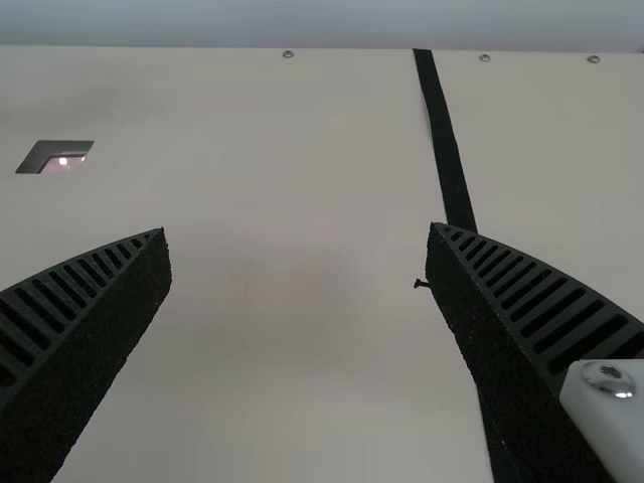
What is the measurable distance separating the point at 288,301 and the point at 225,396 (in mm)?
80

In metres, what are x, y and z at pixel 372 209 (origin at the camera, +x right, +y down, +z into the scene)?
(0.045, -0.028, 0.354)

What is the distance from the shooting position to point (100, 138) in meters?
0.419

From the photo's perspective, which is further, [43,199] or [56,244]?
[43,199]

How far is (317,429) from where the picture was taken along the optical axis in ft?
0.806

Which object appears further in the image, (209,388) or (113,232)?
(113,232)

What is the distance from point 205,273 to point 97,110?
27.6 centimetres

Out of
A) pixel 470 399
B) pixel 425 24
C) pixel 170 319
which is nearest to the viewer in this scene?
pixel 470 399

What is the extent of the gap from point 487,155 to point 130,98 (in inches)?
16.01

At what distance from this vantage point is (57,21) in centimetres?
54.6

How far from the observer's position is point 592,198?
36.1 cm

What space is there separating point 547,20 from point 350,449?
23.01 inches

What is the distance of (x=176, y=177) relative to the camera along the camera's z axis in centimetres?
38.2

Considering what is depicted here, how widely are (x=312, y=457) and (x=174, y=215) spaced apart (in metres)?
0.229

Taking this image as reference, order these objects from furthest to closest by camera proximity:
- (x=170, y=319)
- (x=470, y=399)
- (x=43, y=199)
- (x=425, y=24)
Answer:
(x=425, y=24)
(x=43, y=199)
(x=170, y=319)
(x=470, y=399)

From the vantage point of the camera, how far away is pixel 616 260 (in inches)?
12.63

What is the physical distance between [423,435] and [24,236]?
357 mm

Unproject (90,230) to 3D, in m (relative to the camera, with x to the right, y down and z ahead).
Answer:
(-0.204, -0.009, 0.343)

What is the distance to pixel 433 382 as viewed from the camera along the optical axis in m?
0.262

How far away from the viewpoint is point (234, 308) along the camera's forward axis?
0.297m

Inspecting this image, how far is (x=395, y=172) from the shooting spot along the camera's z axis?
1.255ft

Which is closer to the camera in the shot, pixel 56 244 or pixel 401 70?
pixel 56 244

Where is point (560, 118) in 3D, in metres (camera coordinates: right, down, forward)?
(0.264, -0.136, 0.433)
